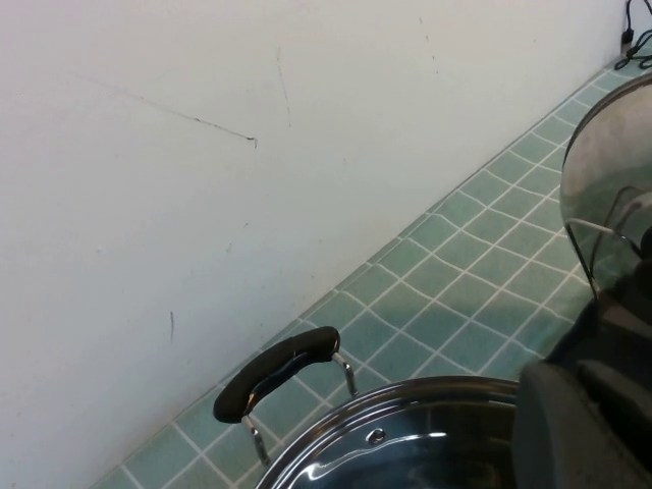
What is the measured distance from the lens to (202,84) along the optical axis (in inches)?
16.68

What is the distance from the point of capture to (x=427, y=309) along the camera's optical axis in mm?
632

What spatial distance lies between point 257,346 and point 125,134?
25.6 centimetres

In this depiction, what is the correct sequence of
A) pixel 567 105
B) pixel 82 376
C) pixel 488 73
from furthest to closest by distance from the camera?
1. pixel 567 105
2. pixel 488 73
3. pixel 82 376

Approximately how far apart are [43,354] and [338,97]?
30.6cm

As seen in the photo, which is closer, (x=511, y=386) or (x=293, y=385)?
(x=511, y=386)

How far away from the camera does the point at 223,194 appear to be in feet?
1.560

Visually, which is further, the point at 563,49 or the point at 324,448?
the point at 563,49

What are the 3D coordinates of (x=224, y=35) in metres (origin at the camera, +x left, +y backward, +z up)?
(0.067, -0.422, 0.148)

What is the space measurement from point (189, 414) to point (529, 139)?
607 millimetres

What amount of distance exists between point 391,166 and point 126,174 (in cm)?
29.6

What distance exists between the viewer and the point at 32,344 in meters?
0.408

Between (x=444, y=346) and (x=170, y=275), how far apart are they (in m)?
0.271

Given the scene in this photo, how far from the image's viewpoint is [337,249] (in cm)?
61.4

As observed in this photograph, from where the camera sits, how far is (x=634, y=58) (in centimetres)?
100.7

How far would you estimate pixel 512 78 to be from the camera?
745 mm

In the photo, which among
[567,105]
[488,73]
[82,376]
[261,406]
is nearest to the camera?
[82,376]

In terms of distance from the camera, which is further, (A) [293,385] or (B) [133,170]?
(A) [293,385]

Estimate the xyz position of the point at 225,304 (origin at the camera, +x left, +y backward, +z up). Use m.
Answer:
(0.083, -0.526, -0.044)

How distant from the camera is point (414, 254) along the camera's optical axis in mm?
703

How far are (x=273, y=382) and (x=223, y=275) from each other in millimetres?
177

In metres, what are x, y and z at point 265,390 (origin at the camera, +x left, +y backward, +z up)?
(0.032, -0.347, -0.078)

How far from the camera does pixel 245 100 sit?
45.5cm
